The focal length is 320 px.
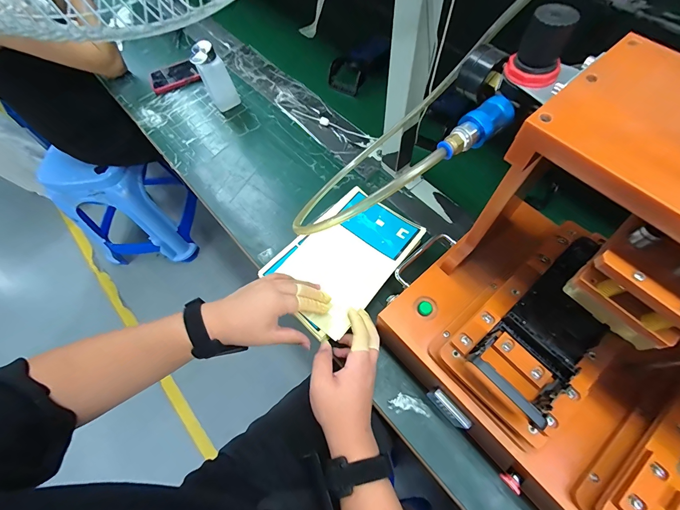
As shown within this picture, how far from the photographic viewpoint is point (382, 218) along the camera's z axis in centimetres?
53.9

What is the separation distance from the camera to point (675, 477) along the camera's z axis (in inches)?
10.85

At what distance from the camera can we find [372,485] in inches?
13.10

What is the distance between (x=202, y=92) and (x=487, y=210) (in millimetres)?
765

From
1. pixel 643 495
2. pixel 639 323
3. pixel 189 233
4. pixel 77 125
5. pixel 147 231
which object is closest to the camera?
pixel 639 323

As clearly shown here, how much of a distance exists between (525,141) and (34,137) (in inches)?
72.61

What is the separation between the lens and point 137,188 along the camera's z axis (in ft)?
3.660

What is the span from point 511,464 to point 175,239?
134.7cm

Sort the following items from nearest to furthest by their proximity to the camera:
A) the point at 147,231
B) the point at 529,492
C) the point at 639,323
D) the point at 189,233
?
the point at 639,323
the point at 529,492
the point at 147,231
the point at 189,233

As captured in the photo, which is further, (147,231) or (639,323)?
(147,231)

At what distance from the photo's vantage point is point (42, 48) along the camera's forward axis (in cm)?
71.9

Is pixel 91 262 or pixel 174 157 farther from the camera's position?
pixel 91 262

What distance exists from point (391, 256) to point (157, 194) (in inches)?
59.81

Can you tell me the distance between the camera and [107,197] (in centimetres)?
110.1

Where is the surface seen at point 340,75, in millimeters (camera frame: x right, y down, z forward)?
(1, -442, 786)

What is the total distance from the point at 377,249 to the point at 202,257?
3.858ft

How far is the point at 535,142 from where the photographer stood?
201 millimetres

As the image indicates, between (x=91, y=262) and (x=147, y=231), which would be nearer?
(x=147, y=231)

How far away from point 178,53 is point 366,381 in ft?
3.377

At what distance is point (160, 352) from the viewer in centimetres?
39.0

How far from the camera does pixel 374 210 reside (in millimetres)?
545

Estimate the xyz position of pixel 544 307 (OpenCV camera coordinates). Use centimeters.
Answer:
(21.7, 5.6, 34.1)

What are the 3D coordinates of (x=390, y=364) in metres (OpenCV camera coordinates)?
(0.076, 0.165, 0.480)
